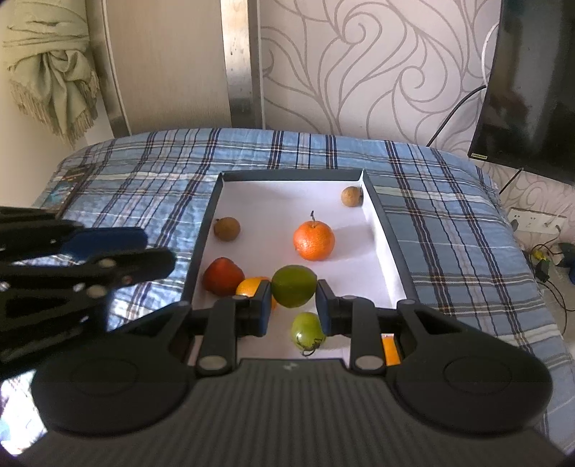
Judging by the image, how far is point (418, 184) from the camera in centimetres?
34.8

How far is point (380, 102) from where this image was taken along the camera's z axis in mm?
497

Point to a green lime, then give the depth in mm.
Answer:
[294, 286], 135 mm

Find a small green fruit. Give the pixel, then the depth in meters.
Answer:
(306, 329), 0.175 meters

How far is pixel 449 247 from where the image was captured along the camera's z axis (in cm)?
26.3

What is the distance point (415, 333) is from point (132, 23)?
64.6cm

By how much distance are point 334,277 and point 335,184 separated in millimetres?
121

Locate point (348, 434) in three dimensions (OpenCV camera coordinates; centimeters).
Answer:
(1.0, 3.8, 3.5)

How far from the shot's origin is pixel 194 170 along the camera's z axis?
0.379 meters

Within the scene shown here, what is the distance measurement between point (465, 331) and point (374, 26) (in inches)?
20.80

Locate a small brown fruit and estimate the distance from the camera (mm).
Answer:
(350,196), 303 mm

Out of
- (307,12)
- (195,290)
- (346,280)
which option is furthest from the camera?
(307,12)

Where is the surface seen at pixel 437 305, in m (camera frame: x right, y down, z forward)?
(0.136, 0.079, 0.214)

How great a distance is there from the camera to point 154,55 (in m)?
0.419

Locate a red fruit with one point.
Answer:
(222, 276)

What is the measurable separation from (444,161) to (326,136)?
8.01 inches

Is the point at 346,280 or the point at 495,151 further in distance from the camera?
the point at 495,151

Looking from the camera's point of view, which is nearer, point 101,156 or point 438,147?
point 101,156

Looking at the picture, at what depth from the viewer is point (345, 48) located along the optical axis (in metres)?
0.430

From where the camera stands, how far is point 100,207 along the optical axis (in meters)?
0.320

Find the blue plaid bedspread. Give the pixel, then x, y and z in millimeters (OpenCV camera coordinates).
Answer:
[151, 172], at (-223, -76, 378)

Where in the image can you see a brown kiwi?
(226,229)

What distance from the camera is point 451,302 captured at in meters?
0.214
